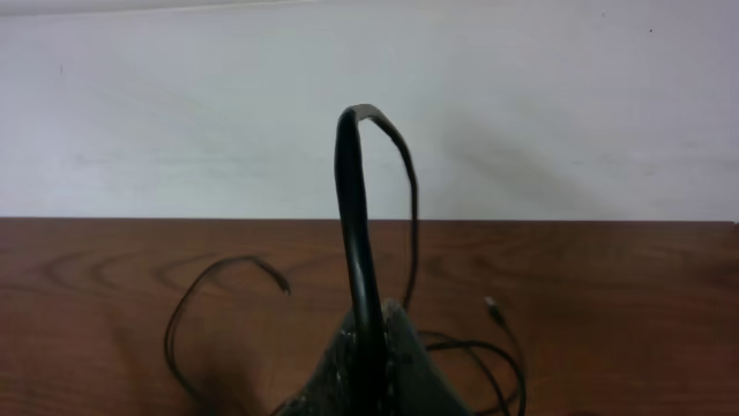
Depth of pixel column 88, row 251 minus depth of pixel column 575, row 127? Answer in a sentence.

The distance from the camera to pixel column 88, row 251 exceeds that to pixel column 575, row 127 by 18.4 centimeters.

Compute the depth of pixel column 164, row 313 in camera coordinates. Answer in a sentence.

The depth of pixel column 164, row 313 is 55.5 centimeters.

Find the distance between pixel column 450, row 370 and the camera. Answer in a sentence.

The distance between the camera and pixel column 450, row 370 comes out to 47.1 centimeters.

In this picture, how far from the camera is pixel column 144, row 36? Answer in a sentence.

The camera sees pixel column 144, row 36 at a depth of 41.4 centimeters.

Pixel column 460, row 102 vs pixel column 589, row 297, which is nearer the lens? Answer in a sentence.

Checking pixel column 460, row 102 against pixel column 589, row 297, the one with less depth is pixel column 460, row 102.

